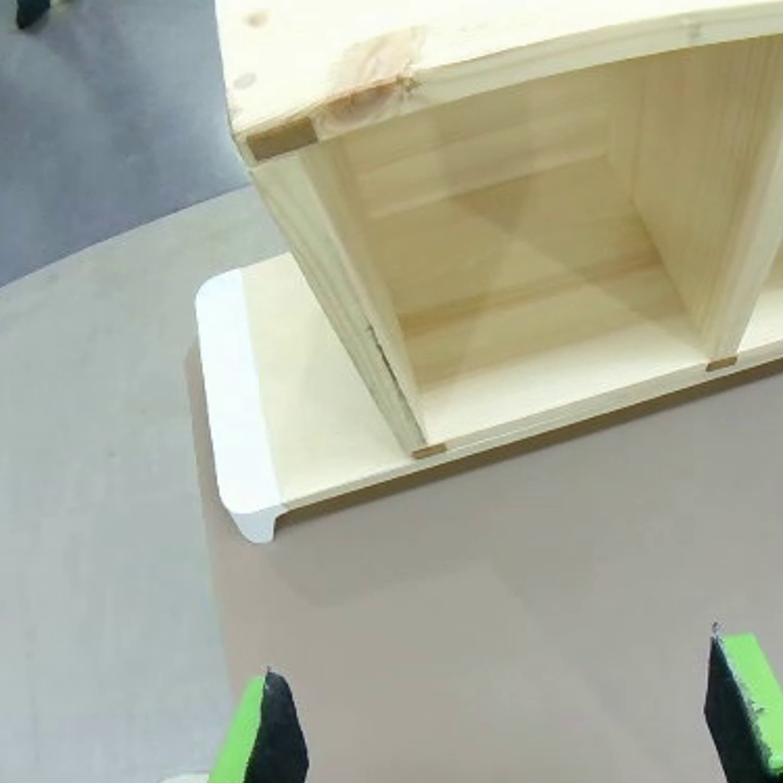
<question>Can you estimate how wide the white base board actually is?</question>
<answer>The real width of the white base board is roughly 3.9 centimeters.</answer>
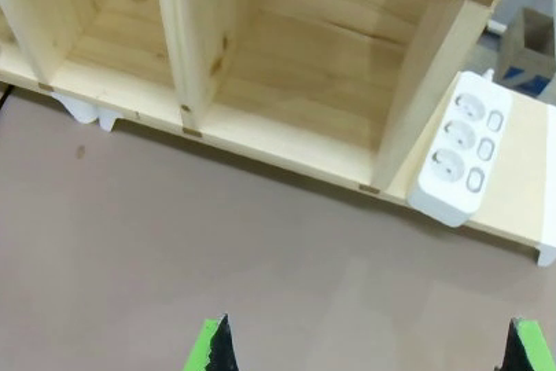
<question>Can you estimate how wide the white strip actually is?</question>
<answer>The real width of the white strip is roughly 6.8 centimeters.</answer>
